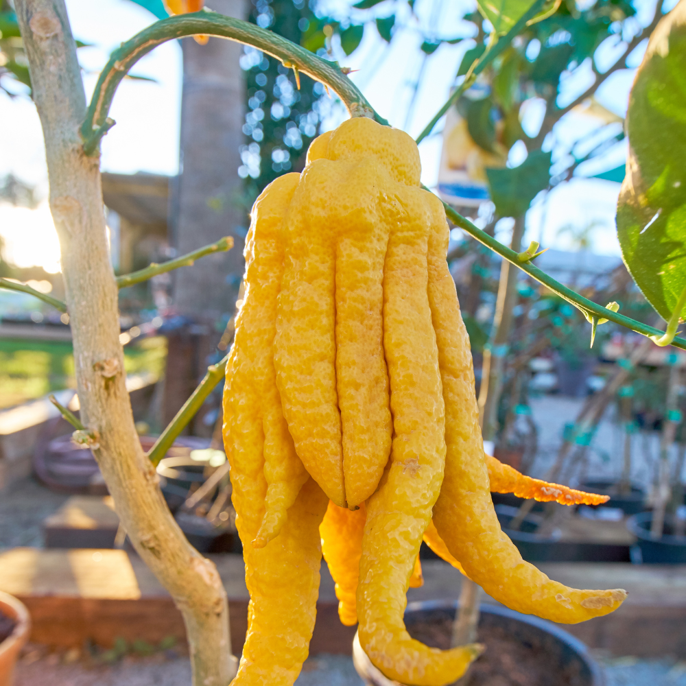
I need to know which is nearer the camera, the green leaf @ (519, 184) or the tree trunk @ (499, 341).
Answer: green leaf
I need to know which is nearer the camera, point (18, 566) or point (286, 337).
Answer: point (286, 337)
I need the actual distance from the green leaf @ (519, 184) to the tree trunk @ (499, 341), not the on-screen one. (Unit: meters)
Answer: 0.236
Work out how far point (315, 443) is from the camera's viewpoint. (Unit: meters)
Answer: 0.300
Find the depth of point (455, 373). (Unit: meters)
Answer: 0.315
